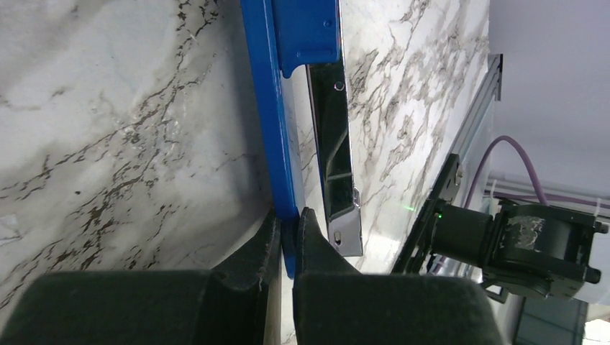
Query: What distance is pixel (x=380, y=87) from the camera at (centimetres)?
Result: 22.6
Query: At what distance from the camera does pixel (x=307, y=184) appear (centimetres)?
Result: 17.9
Query: what's the real distance pixel (x=570, y=197) to pixel (x=380, y=87)
Use centimetres.
Result: 58.7
Query: What is the distance between the camera and pixel (x=538, y=261) (centimetres)?
Result: 28.2
Query: how far between pixel (x=214, y=263) and pixel (x=307, y=184)
Use centimetres.
Result: 6.7
Query: Am I right that pixel (x=124, y=25) is closer to the camera than pixel (x=214, y=263), or not? Answer yes or no.
Result: Yes.
Query: the depth at pixel (x=570, y=197) (centimetres)?
Result: 58.9
Query: Range to pixel (x=43, y=152) (centimetres)?
Result: 8.4
